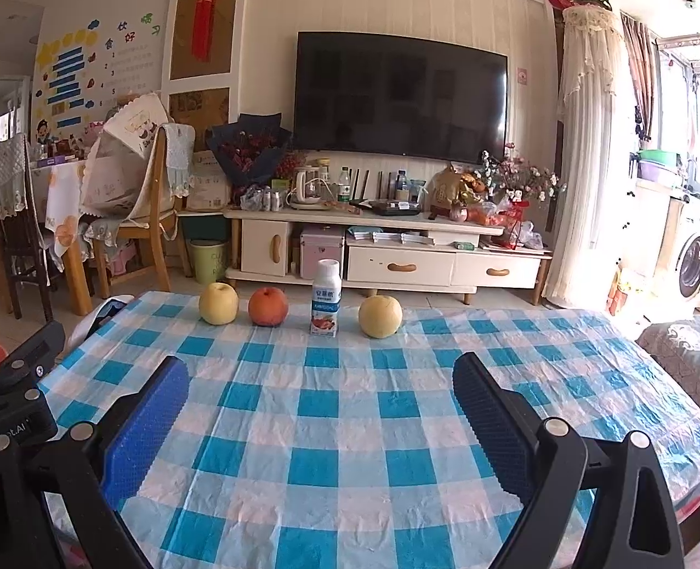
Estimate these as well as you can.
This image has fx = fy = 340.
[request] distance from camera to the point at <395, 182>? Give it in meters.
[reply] 1.84 meters
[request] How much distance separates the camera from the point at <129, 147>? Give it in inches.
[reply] 47 inches
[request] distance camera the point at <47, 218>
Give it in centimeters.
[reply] 101 centimeters
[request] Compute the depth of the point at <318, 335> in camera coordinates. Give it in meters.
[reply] 0.61 meters
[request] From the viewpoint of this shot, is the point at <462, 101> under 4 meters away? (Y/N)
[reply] Y
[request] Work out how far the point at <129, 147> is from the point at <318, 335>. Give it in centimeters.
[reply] 130 centimeters
